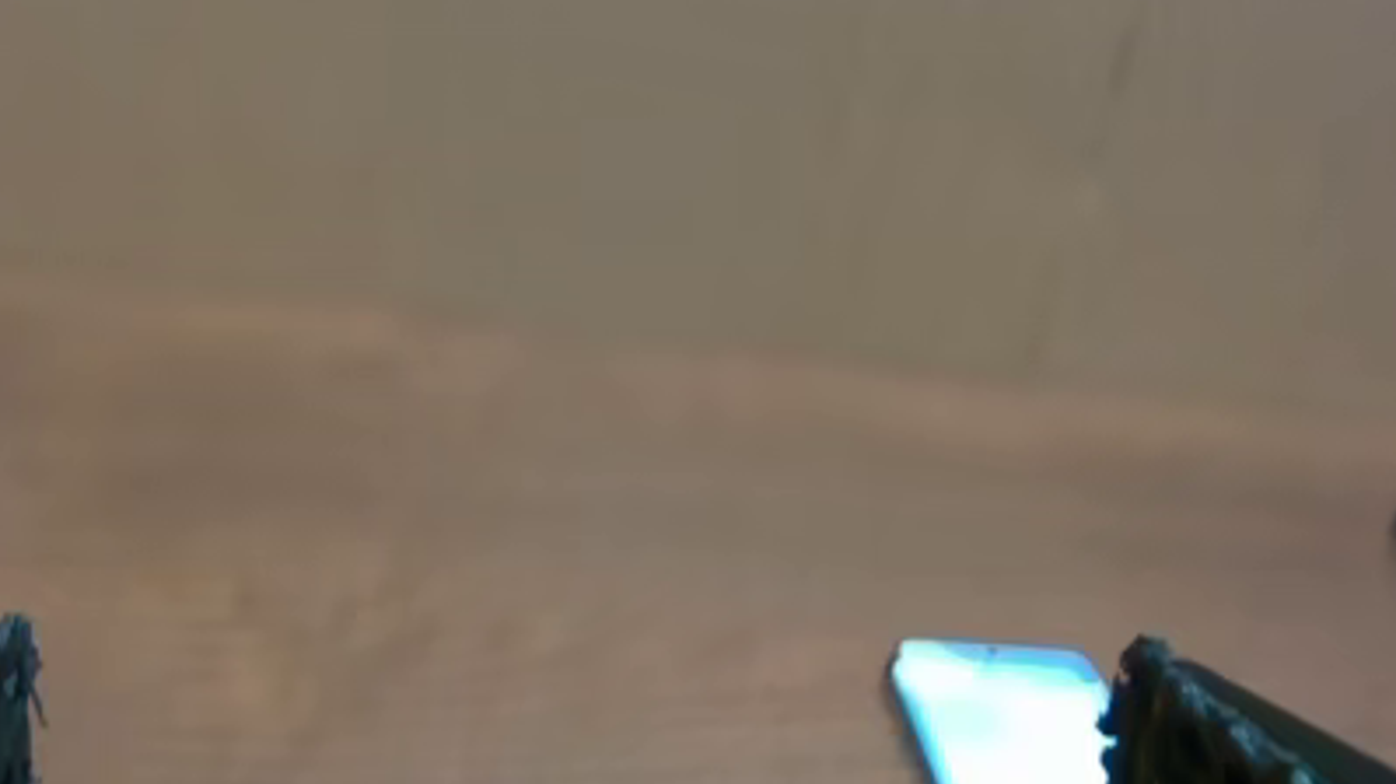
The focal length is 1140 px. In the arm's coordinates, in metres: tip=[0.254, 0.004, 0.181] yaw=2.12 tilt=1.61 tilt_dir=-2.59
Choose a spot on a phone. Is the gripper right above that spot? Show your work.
Phone: at (1005, 705)
Where the gripper would land: below the picture
Gap right in the picture ~ 0.173 m
Gap up in the picture ~ 0.222 m
Picture right, in the arm's axes = (cos(yaw), sin(yaw)) = (cos(2.12), sin(2.12)) = (-0.522, 0.853)
Picture up, in the arm's axes = (-sin(yaw), cos(yaw)) = (-0.853, -0.522)
Move = gap right * picture right + gap up * picture up = 0.173 * (-0.522, 0.853) + 0.222 * (-0.853, -0.522) = (-0.280, 0.032) m
Goal = tip + move = (0.254, 0.004) + (-0.280, 0.032) = (-0.026, 0.036) m
Distance to move = sqrt((-0.280)**2 + 0.032**2) = 0.282 m
Lined up (within 0.02 m)? 0.282 >= 0.02, so no
